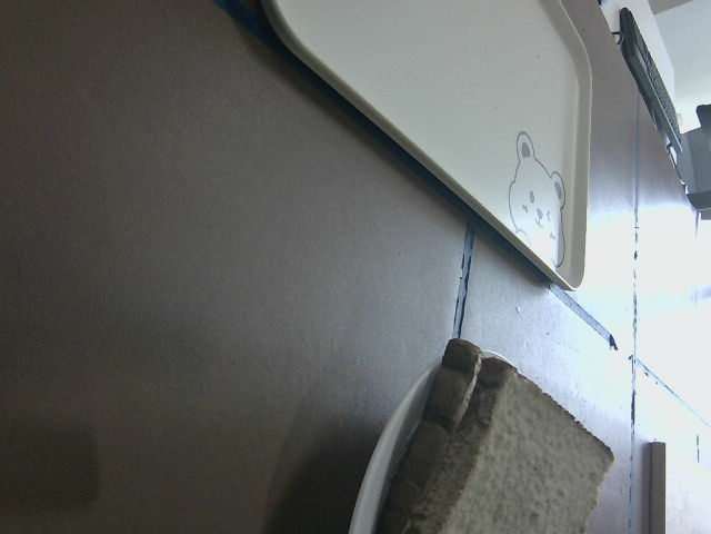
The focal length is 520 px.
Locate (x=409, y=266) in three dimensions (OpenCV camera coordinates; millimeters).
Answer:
(30, -2, 288)

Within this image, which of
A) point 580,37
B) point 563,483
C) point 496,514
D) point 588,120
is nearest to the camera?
point 496,514

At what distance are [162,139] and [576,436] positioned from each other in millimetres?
225

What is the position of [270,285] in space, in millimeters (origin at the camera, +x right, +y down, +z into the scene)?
(-36, 6, 215)

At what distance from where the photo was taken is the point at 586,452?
0.834 feet

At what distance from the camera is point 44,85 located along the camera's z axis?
158 mm

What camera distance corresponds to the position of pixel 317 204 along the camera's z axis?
239 millimetres

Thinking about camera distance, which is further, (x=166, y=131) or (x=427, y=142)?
(x=427, y=142)

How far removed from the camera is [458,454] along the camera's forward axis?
21.6 cm

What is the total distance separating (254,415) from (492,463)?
0.101 meters

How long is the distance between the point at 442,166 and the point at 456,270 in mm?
68

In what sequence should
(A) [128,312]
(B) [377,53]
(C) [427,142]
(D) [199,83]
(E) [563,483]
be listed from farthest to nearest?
1. (C) [427,142]
2. (B) [377,53]
3. (E) [563,483]
4. (D) [199,83]
5. (A) [128,312]

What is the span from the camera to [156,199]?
0.595 feet

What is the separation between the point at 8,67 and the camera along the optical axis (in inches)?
5.94

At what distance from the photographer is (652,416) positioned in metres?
0.639

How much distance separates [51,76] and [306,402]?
0.152 meters

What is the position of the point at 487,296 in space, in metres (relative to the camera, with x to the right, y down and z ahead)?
(0.089, 0.018, 0.351)

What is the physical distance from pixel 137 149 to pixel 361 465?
6.68 inches

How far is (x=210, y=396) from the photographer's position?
19.0cm

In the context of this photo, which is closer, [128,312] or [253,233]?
[128,312]

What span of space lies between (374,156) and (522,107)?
206 mm

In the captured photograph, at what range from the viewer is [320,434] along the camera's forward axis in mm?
229

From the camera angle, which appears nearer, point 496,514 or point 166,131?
point 166,131
